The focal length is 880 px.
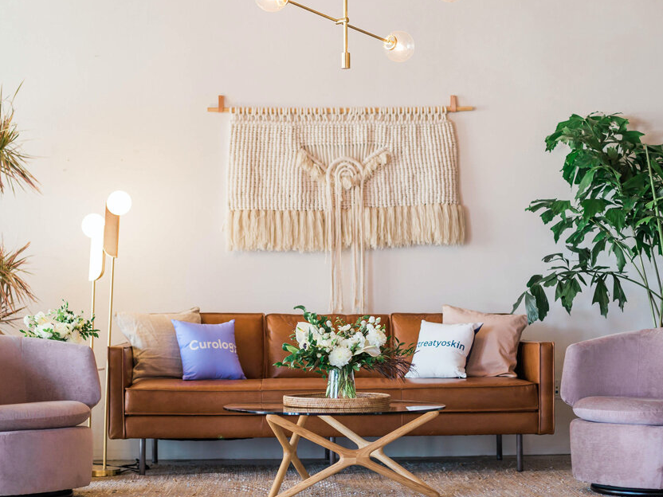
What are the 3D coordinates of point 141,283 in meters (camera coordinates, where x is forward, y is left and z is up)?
(5.39, 1.16, -0.22)

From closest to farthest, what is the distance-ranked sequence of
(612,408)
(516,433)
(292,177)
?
1. (612,408)
2. (516,433)
3. (292,177)

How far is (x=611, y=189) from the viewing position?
5.35 meters

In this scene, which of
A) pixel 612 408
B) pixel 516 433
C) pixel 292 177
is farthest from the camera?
pixel 292 177

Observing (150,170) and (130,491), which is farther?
(150,170)

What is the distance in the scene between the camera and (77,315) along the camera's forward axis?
5169 mm

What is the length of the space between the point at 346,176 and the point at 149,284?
1382 mm

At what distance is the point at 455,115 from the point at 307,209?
3.66 ft

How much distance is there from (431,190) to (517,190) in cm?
55

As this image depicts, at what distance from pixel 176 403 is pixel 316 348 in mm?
1120

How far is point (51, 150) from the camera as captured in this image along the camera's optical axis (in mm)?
5389

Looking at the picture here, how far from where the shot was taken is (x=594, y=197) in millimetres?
5179

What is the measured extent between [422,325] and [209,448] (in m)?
1.46

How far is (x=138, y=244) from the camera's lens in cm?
540

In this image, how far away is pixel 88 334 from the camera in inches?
183

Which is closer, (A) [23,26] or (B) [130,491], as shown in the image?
(B) [130,491]

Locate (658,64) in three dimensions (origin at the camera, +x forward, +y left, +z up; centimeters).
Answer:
(569, -209, 117)

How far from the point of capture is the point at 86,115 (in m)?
5.42

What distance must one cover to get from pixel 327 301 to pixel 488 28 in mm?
2015

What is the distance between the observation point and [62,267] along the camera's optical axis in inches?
210

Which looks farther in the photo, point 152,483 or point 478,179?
point 478,179

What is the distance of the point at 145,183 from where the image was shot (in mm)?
5415

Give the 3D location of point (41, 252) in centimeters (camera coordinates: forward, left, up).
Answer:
(533, 176, -2)
